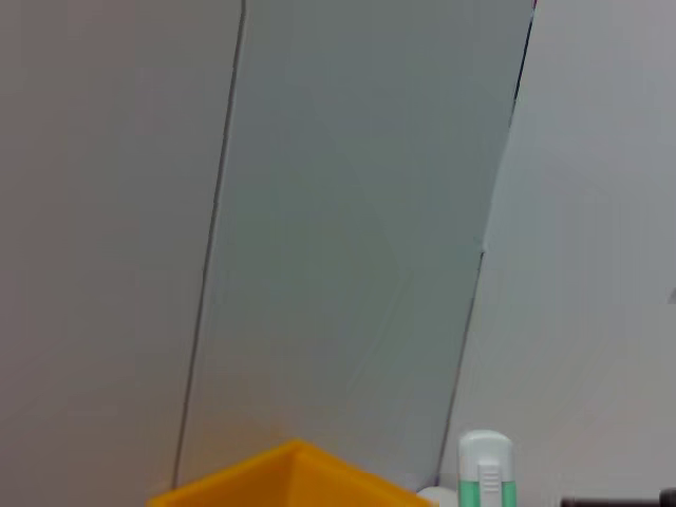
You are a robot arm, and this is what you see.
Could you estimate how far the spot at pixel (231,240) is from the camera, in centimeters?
About 37.8 centimeters.

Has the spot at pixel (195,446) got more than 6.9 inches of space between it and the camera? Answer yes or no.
Yes.

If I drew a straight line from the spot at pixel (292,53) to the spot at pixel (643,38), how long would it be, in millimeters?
About 394 millimeters.

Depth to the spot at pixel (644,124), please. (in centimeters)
About 60.9 centimeters.

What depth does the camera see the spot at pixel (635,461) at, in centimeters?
About 62.6 centimeters.

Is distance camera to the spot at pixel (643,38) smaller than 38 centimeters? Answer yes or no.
No.

